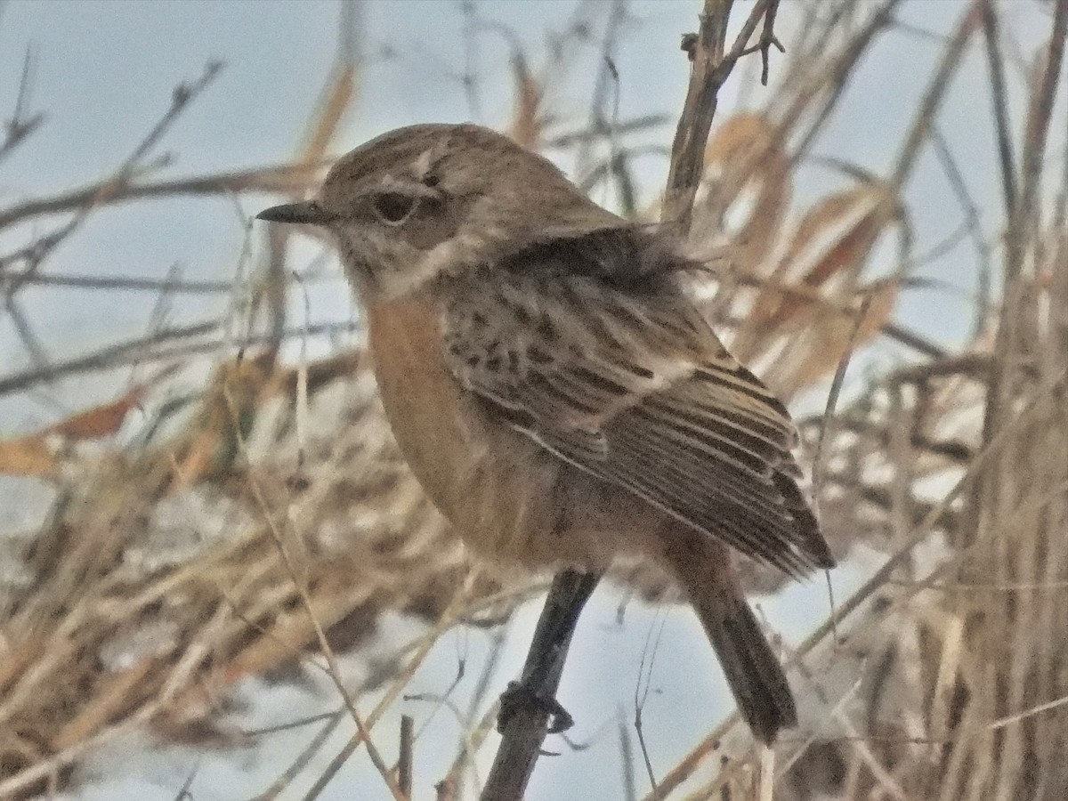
How wide is the small brown bird near x=566, y=381 from the gripper's point of view? I need it in centimeters. Leave out the unit.
5.1

What's the distance from my viewpoint to the small brown bird near x=566, y=381? I need it in centimeters. Leave out the unit.
28.9

